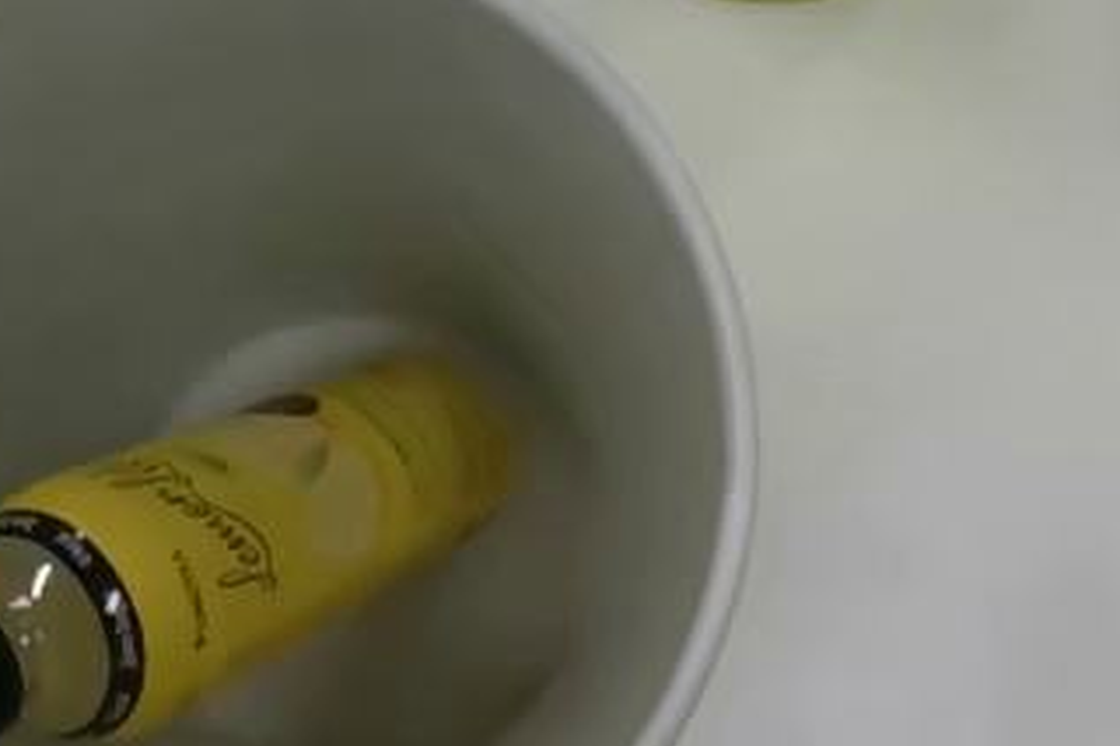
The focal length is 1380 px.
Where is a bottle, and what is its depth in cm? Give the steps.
Position in the image: (215, 548)
Edges: (147, 444), (228, 676)
Apparent size = √((228 − 147)² + (676 − 444)²) = 246 px
True size ≈ 5.9 cm
Distance = focal length × true size / apparent size = 1380 × 5.9 / 246 = 33.1 cm
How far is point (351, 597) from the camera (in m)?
0.376
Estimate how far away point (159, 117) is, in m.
0.326
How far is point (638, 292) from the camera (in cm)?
30.1
